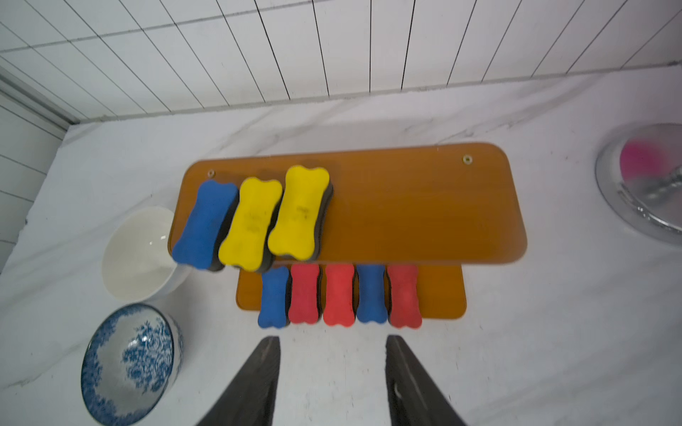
### how do i move the hand so it points straight at the blue-patterned bowl near 133,352, left/right and up/down
I need it in m.
Left by 0.267 m / down by 0.211 m

### does the gripper need to shift right to line up with the white bowl near 143,274
(Y/N)
N

### does the gripper need to shift right to line up with the yellow eraser near 242,252
(Y/N)
N

### Guess how far the blue eraser near 195,250 is from the lens. I need it in m.
0.191 m

